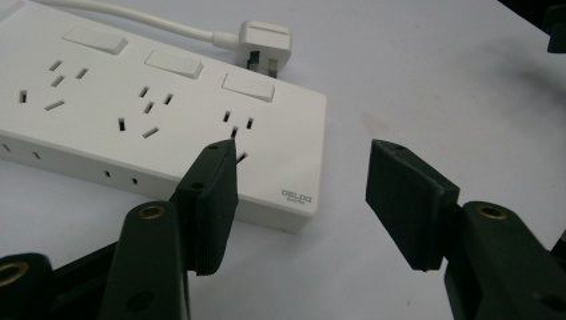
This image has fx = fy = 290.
More than 30 cm between the camera and the white power strip at (x=166, y=126)? Answer yes or no.
Answer:
No
Which of the two, the point at (x=317, y=108) or the point at (x=299, y=200), is further from the camera?
Answer:
The point at (x=317, y=108)
Is the point at (x=375, y=218) located more distant from the camera compared to the point at (x=551, y=207)? Answer yes or no.
Answer:
No
I want to know how far the point at (x=365, y=38) is from the camera.
Answer:
28.2 cm
closest to cam between the point at (x=414, y=242) and the point at (x=30, y=230)?
Answer:
The point at (x=414, y=242)
What's the 3D distance the white power strip at (x=166, y=126) to the point at (x=365, y=38)?
Answer:
22.2 cm
